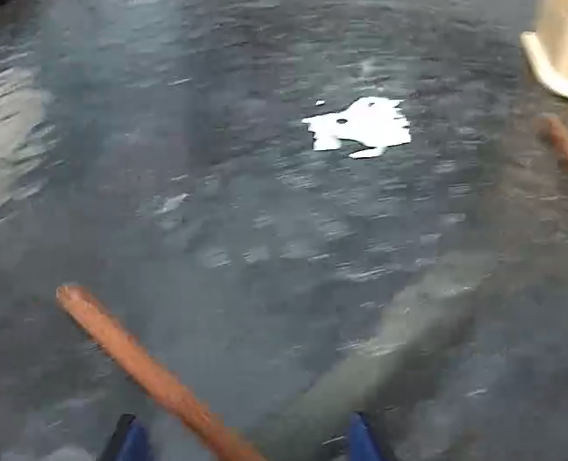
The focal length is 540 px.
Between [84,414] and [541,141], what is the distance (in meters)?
0.20

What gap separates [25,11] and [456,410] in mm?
307

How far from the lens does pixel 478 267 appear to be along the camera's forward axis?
161 mm

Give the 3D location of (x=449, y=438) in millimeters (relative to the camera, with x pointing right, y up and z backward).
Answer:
(42, -51, -124)

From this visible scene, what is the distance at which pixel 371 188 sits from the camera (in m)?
0.18

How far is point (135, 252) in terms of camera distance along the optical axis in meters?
0.16

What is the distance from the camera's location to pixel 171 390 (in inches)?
5.04

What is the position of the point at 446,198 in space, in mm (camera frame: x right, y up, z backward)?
(56, 12, -180)

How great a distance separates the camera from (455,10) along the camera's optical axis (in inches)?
11.37

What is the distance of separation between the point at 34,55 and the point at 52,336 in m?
0.17

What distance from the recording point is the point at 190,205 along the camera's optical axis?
6.80 inches

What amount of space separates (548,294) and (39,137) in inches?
7.61

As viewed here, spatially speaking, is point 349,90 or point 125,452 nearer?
point 125,452

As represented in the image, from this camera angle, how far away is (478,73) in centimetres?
23.9

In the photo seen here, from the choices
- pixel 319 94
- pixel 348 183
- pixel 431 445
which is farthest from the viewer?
pixel 319 94

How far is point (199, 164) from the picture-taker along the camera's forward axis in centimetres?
18.6

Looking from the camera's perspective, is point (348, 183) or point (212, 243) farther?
point (348, 183)

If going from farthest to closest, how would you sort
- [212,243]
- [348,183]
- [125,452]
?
[348,183] > [212,243] > [125,452]

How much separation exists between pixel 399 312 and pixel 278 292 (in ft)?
0.11

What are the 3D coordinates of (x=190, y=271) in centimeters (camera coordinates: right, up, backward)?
(-2.7, -1.2, -15.5)

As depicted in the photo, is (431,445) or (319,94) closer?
(431,445)

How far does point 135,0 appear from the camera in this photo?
28.3 cm
